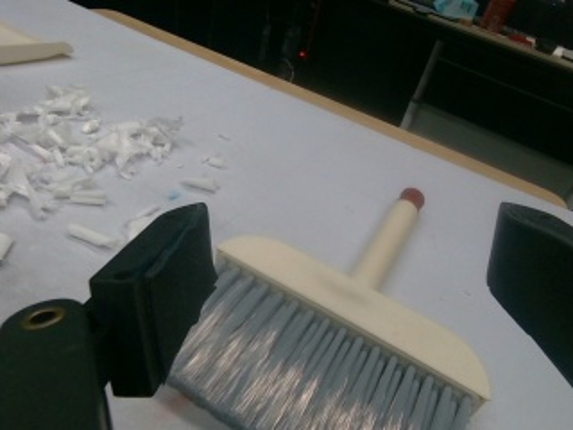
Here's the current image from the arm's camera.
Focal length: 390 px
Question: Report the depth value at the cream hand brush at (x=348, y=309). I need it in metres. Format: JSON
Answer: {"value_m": 0.207}

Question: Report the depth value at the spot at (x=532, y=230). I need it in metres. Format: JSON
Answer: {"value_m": 0.079}

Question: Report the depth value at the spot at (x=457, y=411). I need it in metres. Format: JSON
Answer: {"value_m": 0.181}

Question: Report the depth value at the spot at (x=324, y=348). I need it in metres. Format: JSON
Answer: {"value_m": 0.193}

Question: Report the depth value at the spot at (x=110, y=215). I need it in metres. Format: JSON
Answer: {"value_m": 0.260}

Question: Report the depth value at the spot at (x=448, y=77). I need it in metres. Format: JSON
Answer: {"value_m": 1.532}

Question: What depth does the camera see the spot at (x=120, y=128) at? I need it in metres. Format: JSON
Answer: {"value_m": 0.347}

